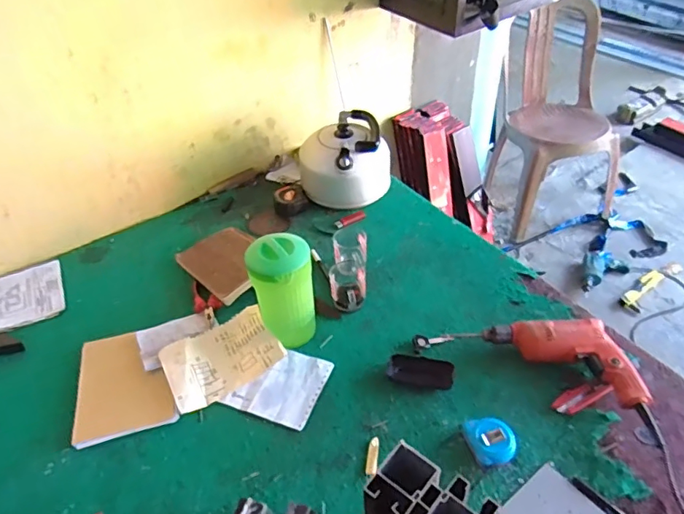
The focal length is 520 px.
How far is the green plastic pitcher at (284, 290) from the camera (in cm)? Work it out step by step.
Edge pixels: (275, 232), (287, 348)
Physical size ~ 20.8 cm
Size in the image = sqrt((287 - 275)**2 + (348 - 232)**2) = 117 px
Distance = focal length * physical size / size in the image = 520 * 20.8 / 117 = 92.4 cm
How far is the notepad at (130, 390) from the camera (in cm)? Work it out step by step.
Edge pixels: (71, 442), (177, 411)
Physical size ~ 19.3 cm
Size in the image = sqrt((177 - 71)**2 + (442 - 411)**2) = 110 px
Distance = focal length * physical size / size in the image = 520 * 19.3 / 110 = 91.2 cm
